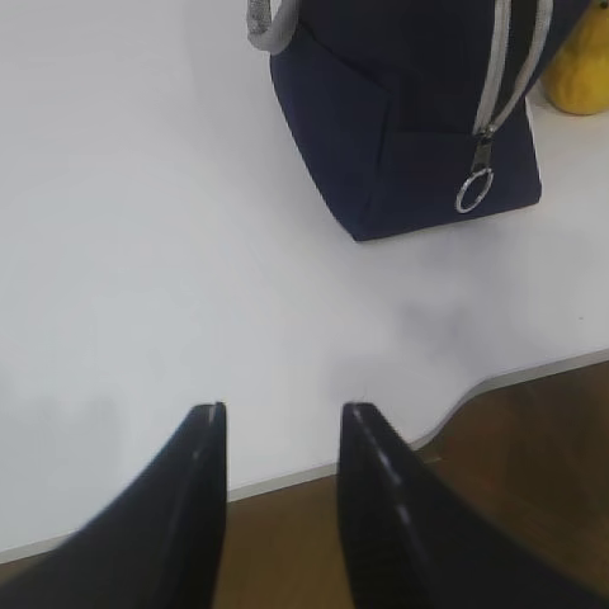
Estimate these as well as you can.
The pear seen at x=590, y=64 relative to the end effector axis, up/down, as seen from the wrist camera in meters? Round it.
In the eye-in-hand camera, the up/down gap between the gripper's aim and the pear seen at x=590, y=64 is 0.06 m up.

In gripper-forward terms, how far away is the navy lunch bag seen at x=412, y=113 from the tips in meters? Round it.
Along where the gripper points, the separation between its tips and the navy lunch bag seen at x=412, y=113 is 0.25 m.

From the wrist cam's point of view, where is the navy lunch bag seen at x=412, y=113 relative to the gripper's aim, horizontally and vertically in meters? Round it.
For the TCP to aim directly at the navy lunch bag seen at x=412, y=113, the required in-plane correction is 0.07 m right and 0.04 m up.

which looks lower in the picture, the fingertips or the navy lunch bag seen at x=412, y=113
The fingertips are lower in the picture.

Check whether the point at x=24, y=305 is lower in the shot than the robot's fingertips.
No.

